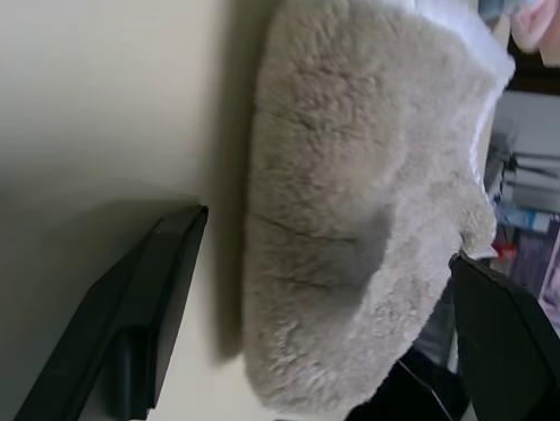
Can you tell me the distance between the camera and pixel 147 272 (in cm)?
9.1

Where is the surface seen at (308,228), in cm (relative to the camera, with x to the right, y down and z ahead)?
(0.9, 0.5, 13.2)

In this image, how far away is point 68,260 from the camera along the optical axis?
0.099m

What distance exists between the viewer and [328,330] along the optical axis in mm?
142

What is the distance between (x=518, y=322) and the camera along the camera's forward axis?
0.092 m

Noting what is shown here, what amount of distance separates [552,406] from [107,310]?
0.275ft

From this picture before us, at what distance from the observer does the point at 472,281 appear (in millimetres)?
112

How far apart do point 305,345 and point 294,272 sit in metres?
0.025

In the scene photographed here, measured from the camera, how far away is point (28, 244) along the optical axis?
0.299 feet

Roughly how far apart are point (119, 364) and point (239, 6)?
9.7 centimetres

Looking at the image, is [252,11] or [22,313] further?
[252,11]

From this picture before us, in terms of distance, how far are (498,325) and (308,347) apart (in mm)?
62

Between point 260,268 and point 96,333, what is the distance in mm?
65

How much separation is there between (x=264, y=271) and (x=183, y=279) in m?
0.036

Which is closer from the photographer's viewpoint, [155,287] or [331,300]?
[155,287]

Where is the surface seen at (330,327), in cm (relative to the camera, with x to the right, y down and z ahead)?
(1.6, 3.7, 14.2)

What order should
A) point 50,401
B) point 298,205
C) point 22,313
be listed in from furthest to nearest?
point 298,205
point 22,313
point 50,401

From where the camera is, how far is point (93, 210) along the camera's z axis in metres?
0.101

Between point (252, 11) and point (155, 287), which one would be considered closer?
point (155, 287)

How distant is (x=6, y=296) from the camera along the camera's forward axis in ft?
0.294

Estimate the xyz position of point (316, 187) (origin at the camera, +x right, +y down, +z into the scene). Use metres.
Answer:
(0.011, -0.006, 0.129)

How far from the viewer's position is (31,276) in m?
0.093

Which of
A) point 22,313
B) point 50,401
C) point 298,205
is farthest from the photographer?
point 298,205
